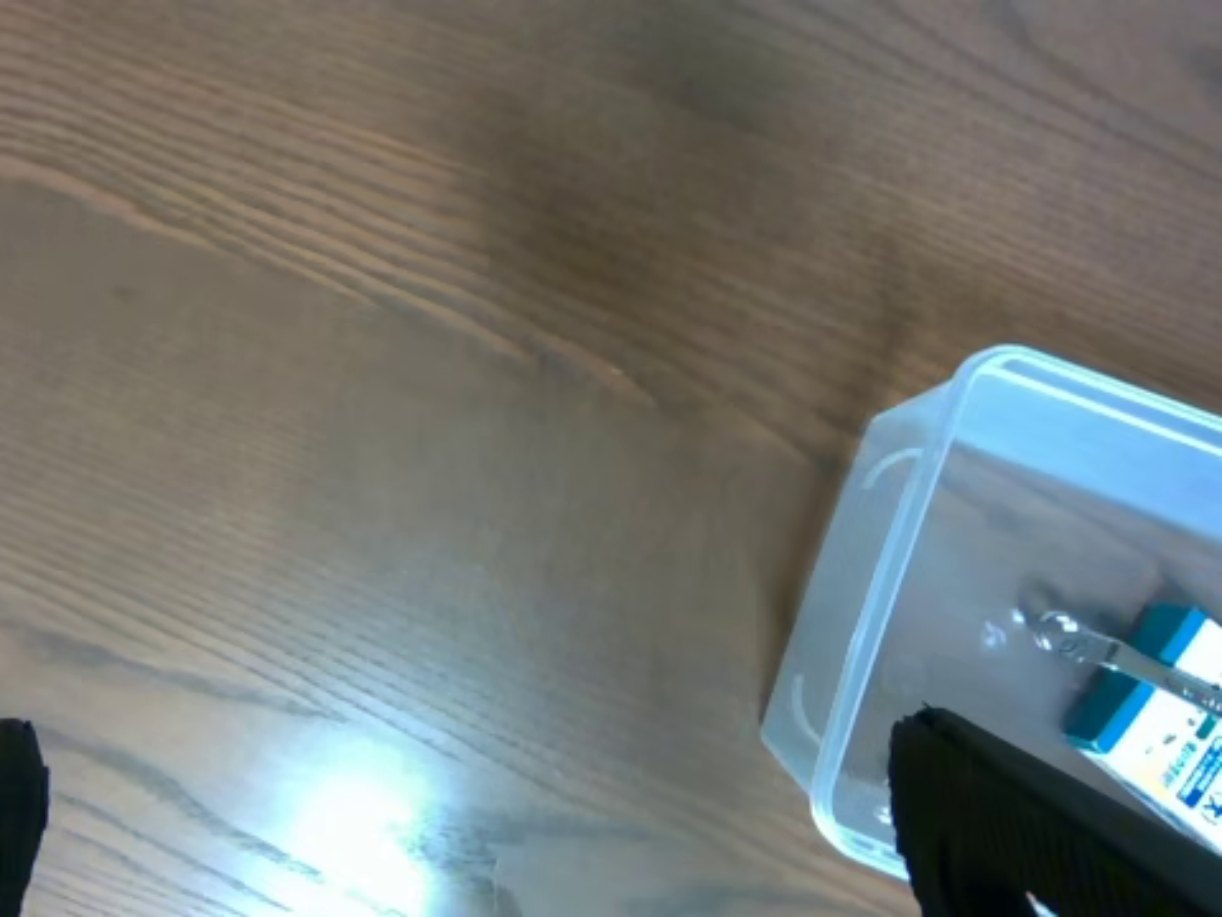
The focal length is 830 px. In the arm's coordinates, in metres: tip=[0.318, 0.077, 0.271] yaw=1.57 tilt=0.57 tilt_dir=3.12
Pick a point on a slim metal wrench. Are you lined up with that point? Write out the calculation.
Slim metal wrench: at (1062, 635)
Spot straight below the gripper: (482, 602)
Gap right in the image ≈ 0.264 m
Gap up in the image ≈ -0.012 m
Image right, in the arm's axes = (cos(yaw), sin(yaw)) = (cos(1.57), sin(1.57)) = (0.001, 1.000)
Image up, in the arm's axes = (-sin(yaw), cos(yaw)) = (-1.000, 0.001)
Move = gap right · image right + gap up · image up = 0.264 · (0.001, 1.000) + (-0.012) · (-1.000, 0.001) = (0.012, 0.264) m
New position = tip + move = (0.318, 0.077) + (0.012, 0.264) = (0.330, 0.341) m
Distance to move = √(0.012² + 0.264²) = 0.264 m
Lined up (within 0.02 m)? 0.264 ≥ 0.02, so no
